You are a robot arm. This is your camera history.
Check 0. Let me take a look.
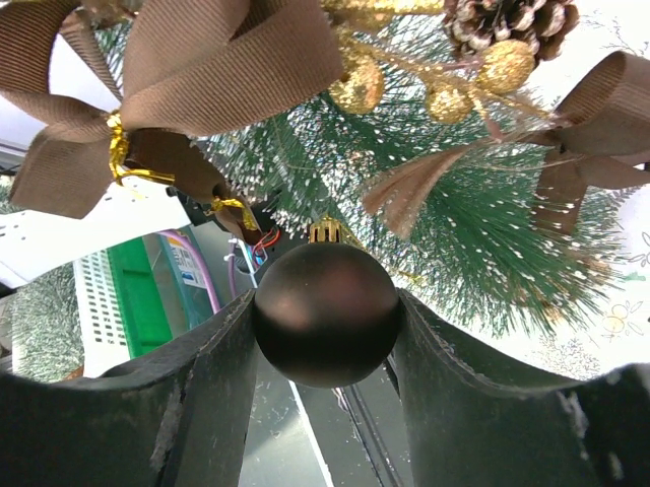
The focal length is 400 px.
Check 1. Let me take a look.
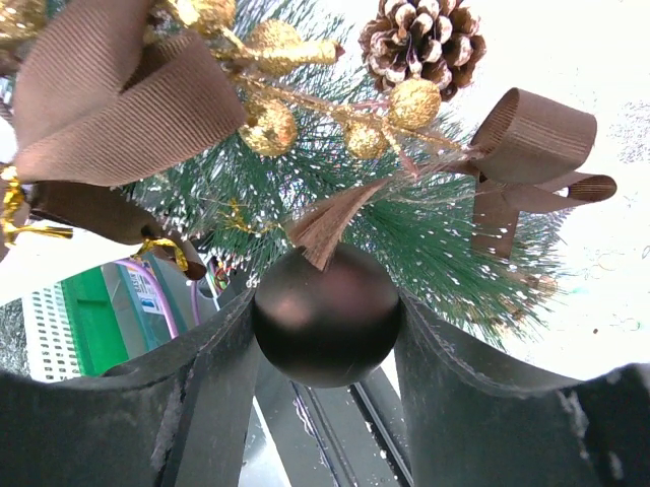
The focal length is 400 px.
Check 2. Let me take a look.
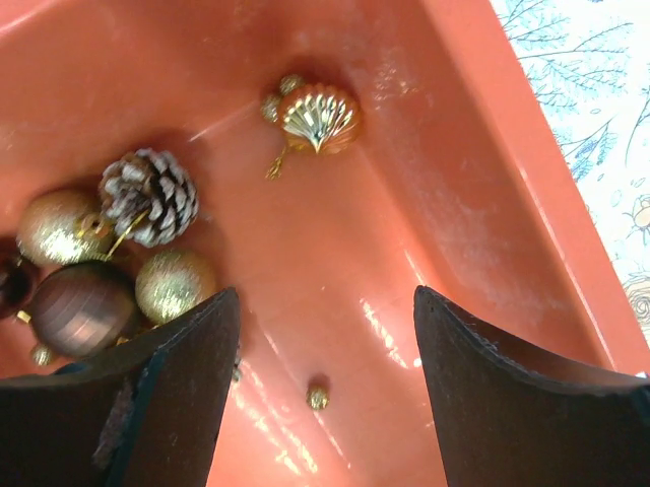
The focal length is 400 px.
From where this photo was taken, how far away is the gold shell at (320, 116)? Approximately 17.6 cm.
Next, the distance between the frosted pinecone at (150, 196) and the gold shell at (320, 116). Just about 8.2 cm.
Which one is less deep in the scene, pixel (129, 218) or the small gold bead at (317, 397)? Pixel (129, 218).
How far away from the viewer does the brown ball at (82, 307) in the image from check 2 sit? Close to 17.3 cm.
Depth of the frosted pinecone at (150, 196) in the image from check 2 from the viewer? Roughly 17.1 cm.
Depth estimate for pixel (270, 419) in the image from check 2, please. 23.3 cm, roughly.
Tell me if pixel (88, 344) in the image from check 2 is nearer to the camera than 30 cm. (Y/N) Y.
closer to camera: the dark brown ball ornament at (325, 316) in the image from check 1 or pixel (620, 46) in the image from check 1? The nearer one is the dark brown ball ornament at (325, 316) in the image from check 1.
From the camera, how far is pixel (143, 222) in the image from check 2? Estimated at 17.2 cm.
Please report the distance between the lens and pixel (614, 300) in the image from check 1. It's about 26.7 cm away.
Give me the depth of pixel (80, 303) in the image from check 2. Roughly 17.4 cm from the viewpoint.
